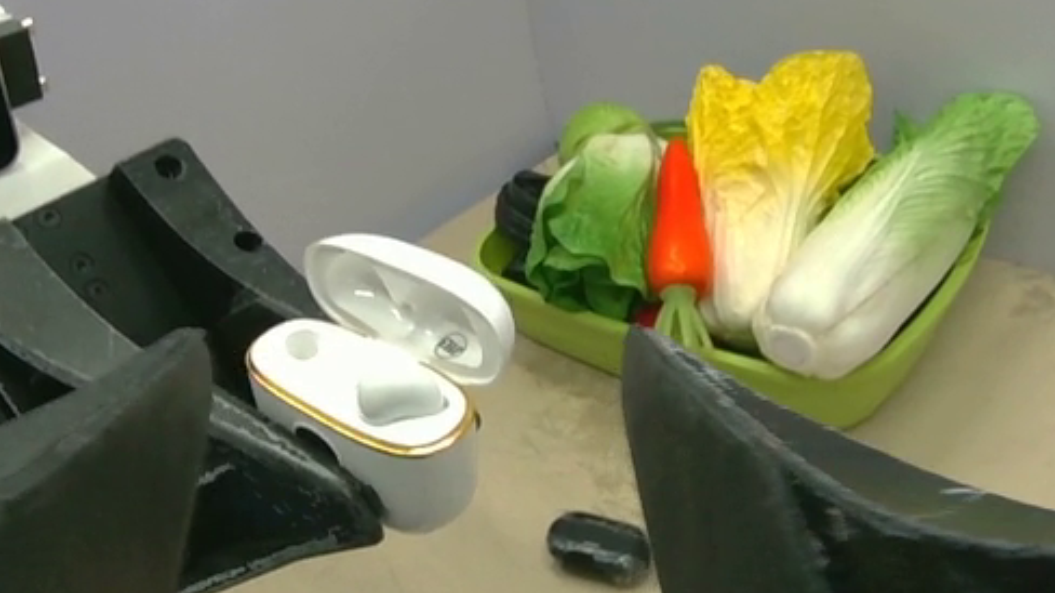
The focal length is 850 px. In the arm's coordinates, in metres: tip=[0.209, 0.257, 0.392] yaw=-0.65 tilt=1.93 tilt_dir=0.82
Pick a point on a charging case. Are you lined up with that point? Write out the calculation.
Charging case: pixel (362, 436)
Going straight down, the gripper lands at: (440, 422)
Offset right in the picture ≈ -0.014 m
Offset up in the picture ≈ -0.002 m
Picture right, in the arm's axes = (cos(yaw), sin(yaw)) = (cos(-0.65), sin(-0.65)) = (0.796, -0.605)
Picture up, in the arm's axes = (-sin(yaw), cos(yaw)) = (0.605, 0.796)
Move = offset right * picture right + offset up * picture up = -0.014 * (0.796, -0.605) + (-0.002) * (0.605, 0.796) = (-0.012, 0.007) m
Goal = tip + move = (0.209, 0.257) + (-0.012, 0.007) = (0.197, 0.264) m
Length of the move = sqrt((-0.012)^2 + 0.007^2) = 0.014 m
Lined up (within 0.02 m)? 0.014 < 0.02, so yes
